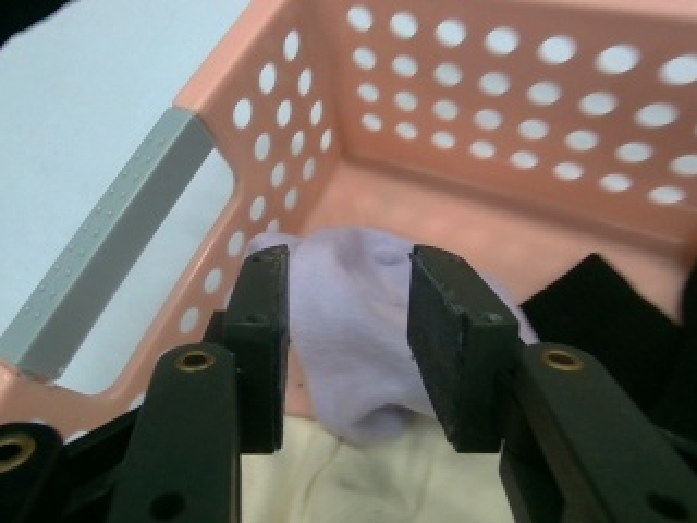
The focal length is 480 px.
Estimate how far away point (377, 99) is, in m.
0.176
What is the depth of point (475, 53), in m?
0.141
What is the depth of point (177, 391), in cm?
6.3
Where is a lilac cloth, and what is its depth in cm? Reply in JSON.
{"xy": [382, 388], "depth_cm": 13.1}
